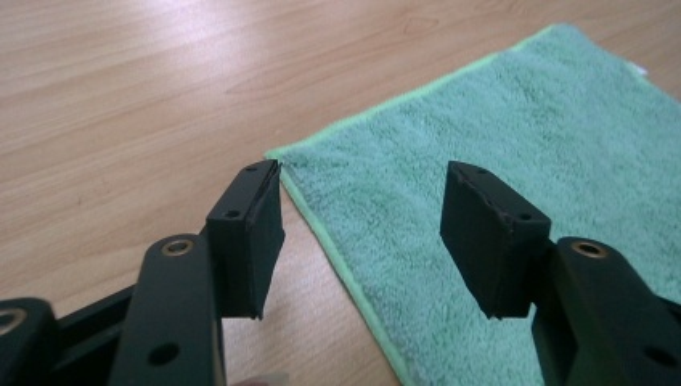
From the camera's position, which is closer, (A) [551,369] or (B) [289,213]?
(A) [551,369]

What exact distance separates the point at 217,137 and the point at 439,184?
11.0 centimetres

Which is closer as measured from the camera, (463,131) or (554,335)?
(554,335)

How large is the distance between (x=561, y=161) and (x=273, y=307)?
16.6cm

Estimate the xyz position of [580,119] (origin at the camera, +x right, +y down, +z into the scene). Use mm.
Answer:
(144, -43, 205)

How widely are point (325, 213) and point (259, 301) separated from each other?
0.075 m

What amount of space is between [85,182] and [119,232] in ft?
0.100

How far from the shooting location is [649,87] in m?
0.230

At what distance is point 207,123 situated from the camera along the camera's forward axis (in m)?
0.173

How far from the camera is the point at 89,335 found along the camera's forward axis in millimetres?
64

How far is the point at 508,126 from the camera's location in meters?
0.196

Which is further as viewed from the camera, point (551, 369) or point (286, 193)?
point (286, 193)

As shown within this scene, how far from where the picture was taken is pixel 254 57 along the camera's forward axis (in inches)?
7.92

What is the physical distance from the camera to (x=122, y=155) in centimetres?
15.8

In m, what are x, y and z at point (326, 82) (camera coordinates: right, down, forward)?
(-0.007, -0.062, 0.197)

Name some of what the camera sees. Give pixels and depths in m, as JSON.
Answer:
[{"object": "towel", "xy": [521, 145], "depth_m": 0.190}]

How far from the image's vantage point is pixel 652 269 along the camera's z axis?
15.9 centimetres

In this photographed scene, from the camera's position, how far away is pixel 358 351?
0.418 ft
